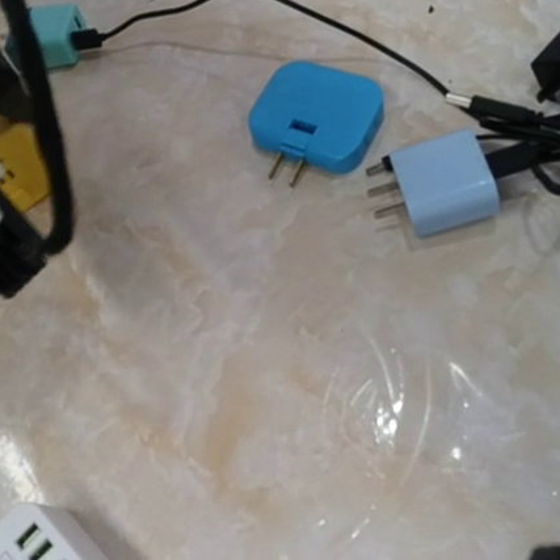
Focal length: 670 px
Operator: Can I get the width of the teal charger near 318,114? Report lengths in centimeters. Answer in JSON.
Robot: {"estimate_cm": 7}
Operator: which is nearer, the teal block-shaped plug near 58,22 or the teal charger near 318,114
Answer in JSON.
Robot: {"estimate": "teal charger"}
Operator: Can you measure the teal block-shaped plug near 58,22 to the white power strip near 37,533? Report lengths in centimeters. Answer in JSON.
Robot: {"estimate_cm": 31}
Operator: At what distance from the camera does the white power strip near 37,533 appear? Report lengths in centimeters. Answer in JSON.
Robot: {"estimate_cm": 26}
